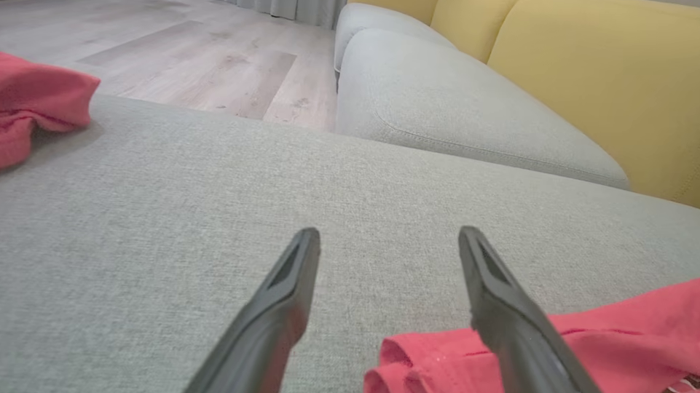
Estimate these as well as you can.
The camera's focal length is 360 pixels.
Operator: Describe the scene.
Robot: A gripper with two dark fingers is held over a grey sofa with yellow back cushions. Pinkish-red fabric lies at the left edge and at the lower right. Pale wood-look flooring and part of a curtain show in the background.
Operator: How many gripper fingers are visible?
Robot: Two
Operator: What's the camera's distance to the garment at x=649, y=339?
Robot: Approximately 0.161 meters.
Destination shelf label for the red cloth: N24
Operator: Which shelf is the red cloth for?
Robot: Shelf N24
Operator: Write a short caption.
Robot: A robot gripper reaches toward pinkish-red fabric on a grey and yellow sofa.
